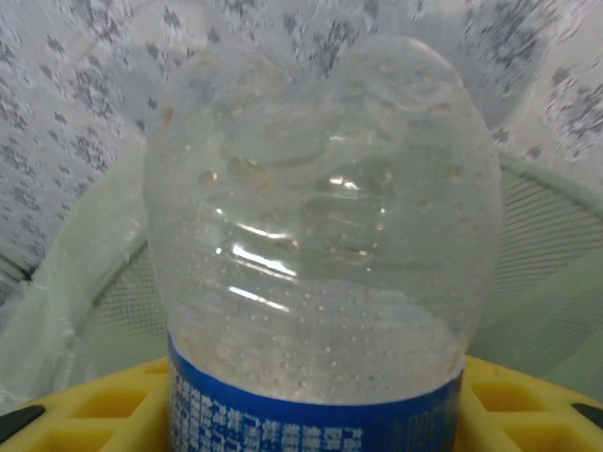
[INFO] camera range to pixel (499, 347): 9.4 in
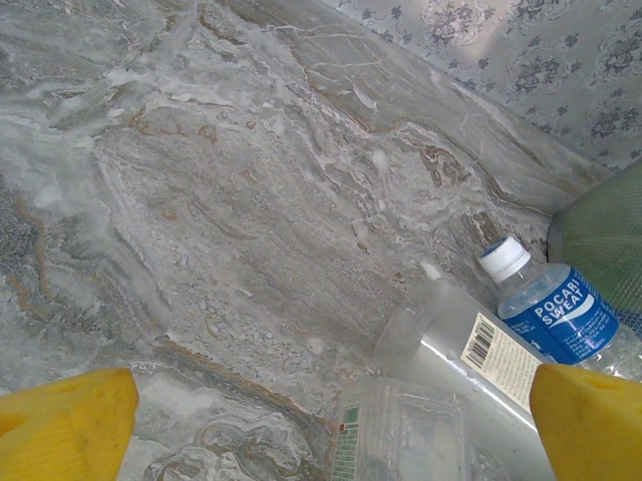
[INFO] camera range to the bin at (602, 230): 12.3 in
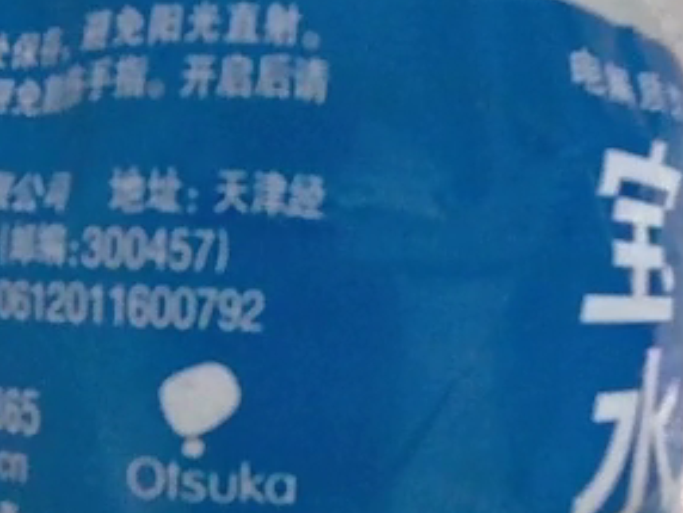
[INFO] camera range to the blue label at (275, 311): 2.2 in
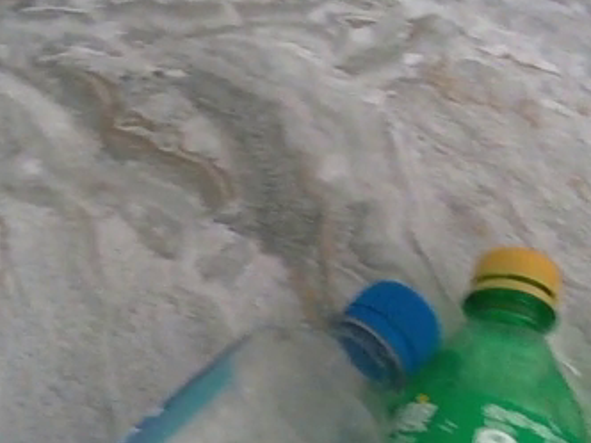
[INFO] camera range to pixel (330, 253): 10.4 in
